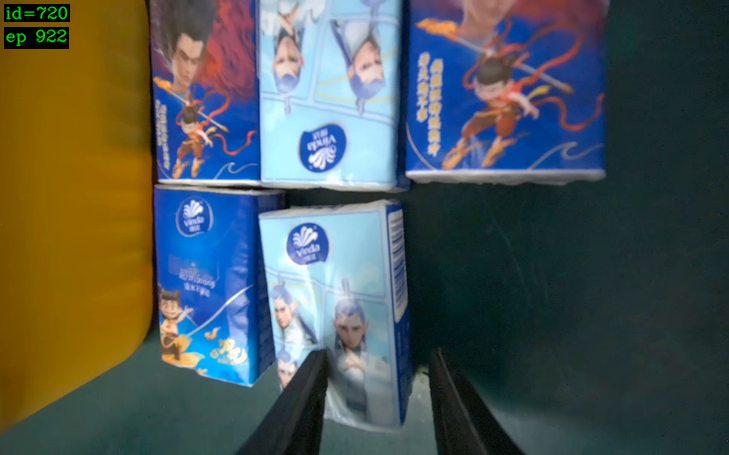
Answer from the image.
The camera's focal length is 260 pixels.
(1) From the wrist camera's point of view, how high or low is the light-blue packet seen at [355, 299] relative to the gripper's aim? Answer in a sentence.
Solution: The up/down offset of the light-blue packet seen at [355, 299] from the tool axis, in the gripper's own frame, is 0.029 metres up.
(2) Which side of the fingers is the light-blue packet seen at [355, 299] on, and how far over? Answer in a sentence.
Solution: The arm's lateral step to align the jaws with the light-blue packet seen at [355, 299] is 0.005 metres left.
